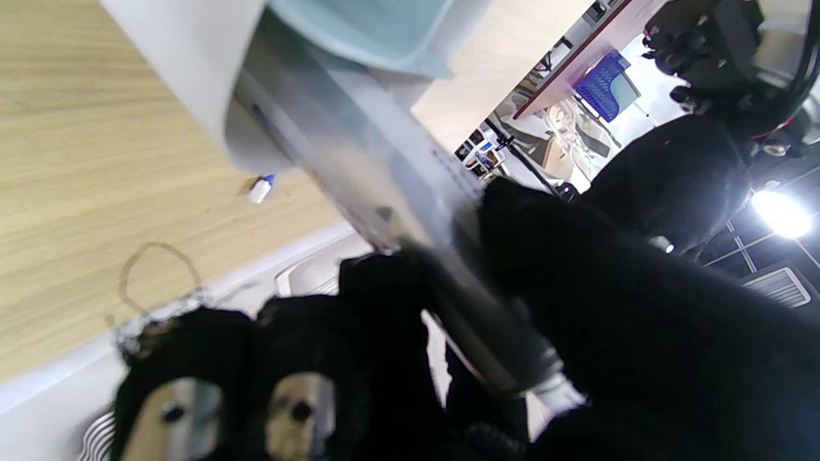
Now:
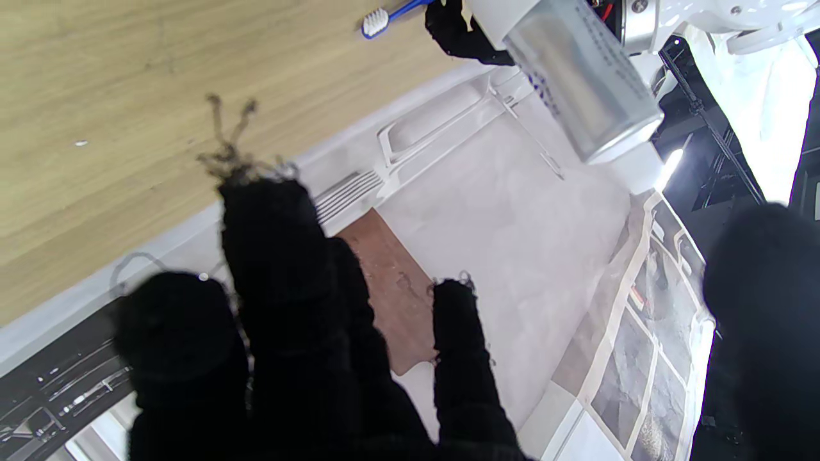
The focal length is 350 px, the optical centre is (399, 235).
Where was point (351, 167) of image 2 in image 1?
hidden
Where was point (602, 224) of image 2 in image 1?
hidden
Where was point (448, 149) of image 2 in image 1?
hidden
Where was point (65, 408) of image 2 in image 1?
out of view
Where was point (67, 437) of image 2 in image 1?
out of view
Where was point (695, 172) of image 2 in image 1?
hidden
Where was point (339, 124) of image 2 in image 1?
[210, 271]
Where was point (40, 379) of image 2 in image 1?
out of view
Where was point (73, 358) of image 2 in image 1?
out of view
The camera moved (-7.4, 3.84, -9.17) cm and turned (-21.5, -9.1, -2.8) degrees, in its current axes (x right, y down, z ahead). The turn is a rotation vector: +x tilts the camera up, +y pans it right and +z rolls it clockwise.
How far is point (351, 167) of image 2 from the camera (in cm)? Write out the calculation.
Same point in image 1: hidden, so can't triangulate
Depth ≈ 64.3 cm
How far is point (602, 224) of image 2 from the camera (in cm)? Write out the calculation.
Same point in image 1: hidden, so can't triangulate
Depth ≈ 92.9 cm
